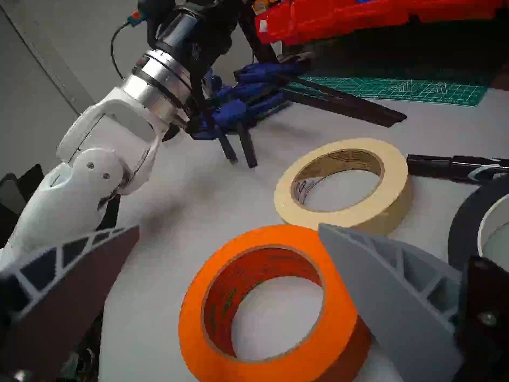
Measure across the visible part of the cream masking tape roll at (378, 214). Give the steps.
Actual size ≈ 11.4 cm
Opposite edges: (280, 178), (411, 189)
Size in pixels = sqrt((411 - 280)^2 + (189 - 178)^2) = 131 px
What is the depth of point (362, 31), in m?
0.623
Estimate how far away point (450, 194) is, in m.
0.174
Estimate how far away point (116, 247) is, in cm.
9.1
